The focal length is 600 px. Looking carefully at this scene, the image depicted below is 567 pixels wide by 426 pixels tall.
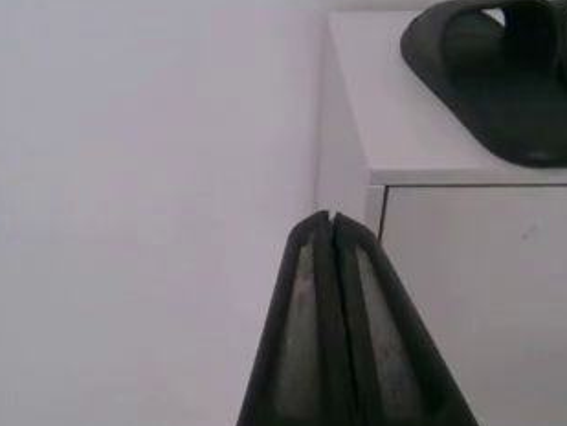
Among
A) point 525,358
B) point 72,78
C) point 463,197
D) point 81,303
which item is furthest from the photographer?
point 81,303

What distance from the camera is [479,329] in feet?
0.978

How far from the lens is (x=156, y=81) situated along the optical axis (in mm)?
460

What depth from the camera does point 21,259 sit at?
542 mm

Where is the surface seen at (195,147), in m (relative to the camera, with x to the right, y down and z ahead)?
(-0.072, -0.052, 0.491)

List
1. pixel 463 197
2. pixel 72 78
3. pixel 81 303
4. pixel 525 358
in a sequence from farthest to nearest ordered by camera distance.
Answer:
pixel 81 303
pixel 72 78
pixel 525 358
pixel 463 197

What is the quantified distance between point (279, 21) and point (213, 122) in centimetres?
9.2

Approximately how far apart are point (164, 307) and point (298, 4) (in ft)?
1.007

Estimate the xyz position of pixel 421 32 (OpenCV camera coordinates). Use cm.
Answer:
(7.1, -9.3, 31.8)

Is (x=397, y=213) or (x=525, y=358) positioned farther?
(x=525, y=358)

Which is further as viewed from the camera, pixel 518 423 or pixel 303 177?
pixel 303 177

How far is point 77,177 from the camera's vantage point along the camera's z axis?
1.637ft

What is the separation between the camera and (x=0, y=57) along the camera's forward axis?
0.444m

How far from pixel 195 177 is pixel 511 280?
29.4 cm

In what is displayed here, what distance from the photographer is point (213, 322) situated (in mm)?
593

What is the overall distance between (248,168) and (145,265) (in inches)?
5.51

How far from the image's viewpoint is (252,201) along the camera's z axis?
1.698 feet

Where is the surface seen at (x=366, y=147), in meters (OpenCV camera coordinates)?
(0.034, -0.027, 0.255)

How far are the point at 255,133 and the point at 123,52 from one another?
0.115m

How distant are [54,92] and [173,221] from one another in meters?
0.141

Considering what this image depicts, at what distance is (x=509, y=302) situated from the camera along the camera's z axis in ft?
0.946

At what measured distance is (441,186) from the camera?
24.8 cm
